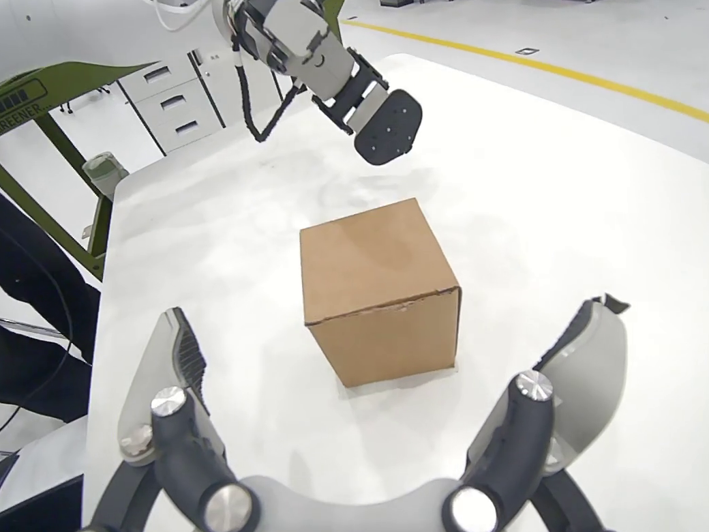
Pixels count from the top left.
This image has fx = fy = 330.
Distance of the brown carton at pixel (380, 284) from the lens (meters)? 0.170 m
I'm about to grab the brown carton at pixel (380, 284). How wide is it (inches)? 3.1 in
